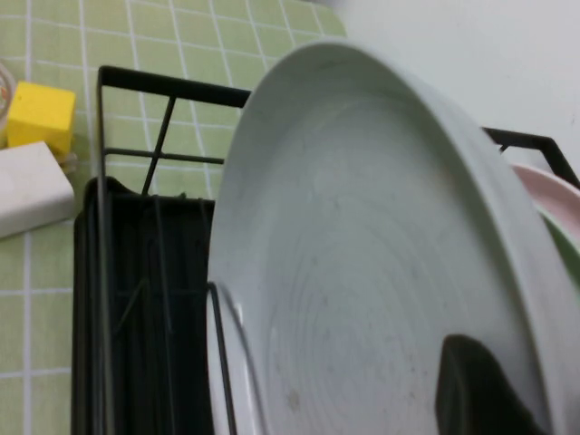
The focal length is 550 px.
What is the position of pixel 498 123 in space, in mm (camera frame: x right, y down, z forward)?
(172, -87, 452)

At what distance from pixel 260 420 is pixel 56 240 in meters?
0.180

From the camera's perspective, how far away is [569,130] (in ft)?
1.298

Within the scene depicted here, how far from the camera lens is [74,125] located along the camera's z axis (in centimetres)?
40.3

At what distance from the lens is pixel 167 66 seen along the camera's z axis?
486 millimetres

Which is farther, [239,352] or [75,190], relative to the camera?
[75,190]

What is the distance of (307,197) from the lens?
0.742ft

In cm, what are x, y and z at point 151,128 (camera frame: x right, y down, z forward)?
(-10.7, -8.0, 43.5)

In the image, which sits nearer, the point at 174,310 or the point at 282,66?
the point at 282,66

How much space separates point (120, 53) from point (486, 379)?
17.73 inches

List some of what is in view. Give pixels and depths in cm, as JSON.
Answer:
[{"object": "rack", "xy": [136, 272], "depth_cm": 33.1}]

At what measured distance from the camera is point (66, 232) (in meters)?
0.351

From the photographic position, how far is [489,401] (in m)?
0.089

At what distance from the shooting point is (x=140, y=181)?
1.309 ft

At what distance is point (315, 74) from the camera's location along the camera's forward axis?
0.645 feet

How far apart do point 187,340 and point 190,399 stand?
34mm

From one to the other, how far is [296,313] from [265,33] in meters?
0.414
